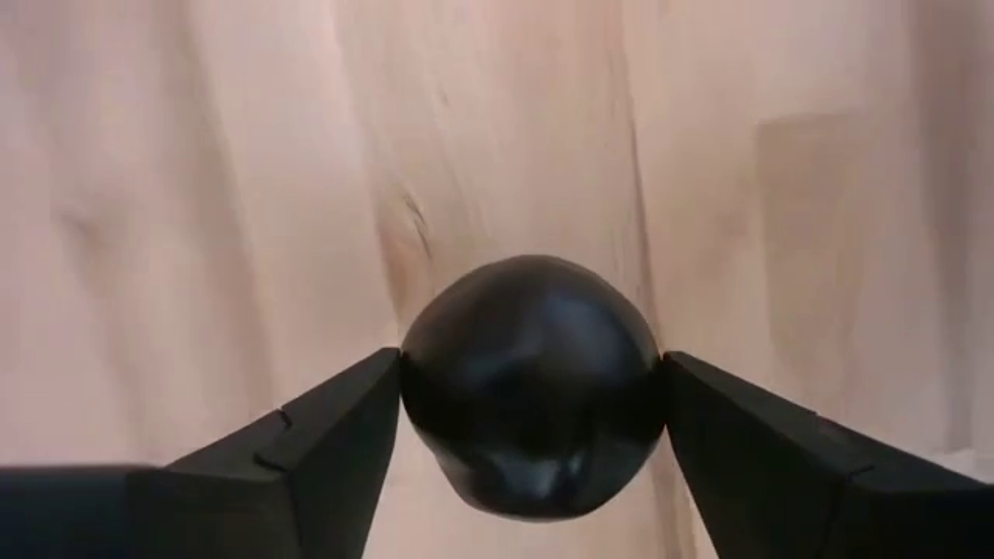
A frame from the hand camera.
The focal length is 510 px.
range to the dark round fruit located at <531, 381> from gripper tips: 2cm
